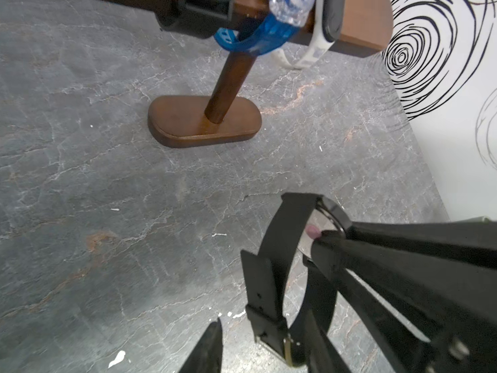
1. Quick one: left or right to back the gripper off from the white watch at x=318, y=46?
left
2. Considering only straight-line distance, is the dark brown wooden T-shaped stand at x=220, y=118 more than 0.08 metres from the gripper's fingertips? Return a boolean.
true
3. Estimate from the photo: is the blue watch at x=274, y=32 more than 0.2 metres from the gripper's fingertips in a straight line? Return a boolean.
false
